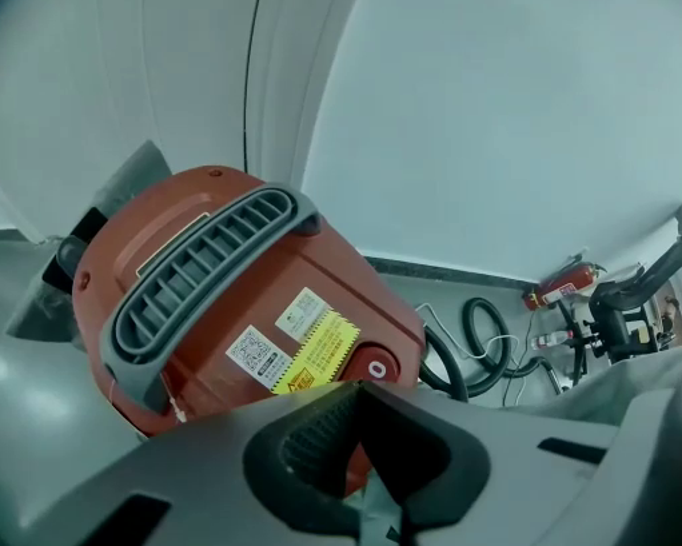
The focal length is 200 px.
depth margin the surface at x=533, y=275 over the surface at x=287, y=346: 0.652 m.
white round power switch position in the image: x=377, y=369
